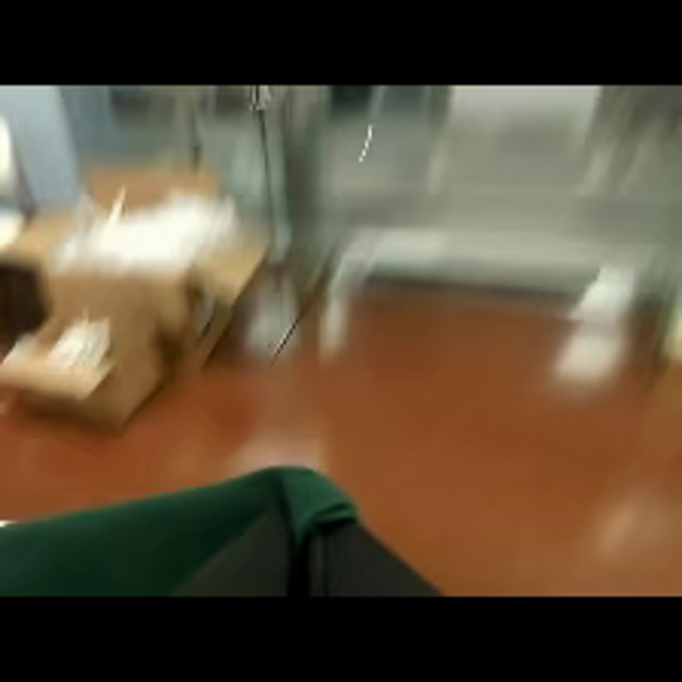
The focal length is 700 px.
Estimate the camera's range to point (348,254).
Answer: approx. 102.0 centimetres
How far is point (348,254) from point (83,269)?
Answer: approx. 41.3 centimetres
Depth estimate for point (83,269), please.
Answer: approx. 74.9 centimetres
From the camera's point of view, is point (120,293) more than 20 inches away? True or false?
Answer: true
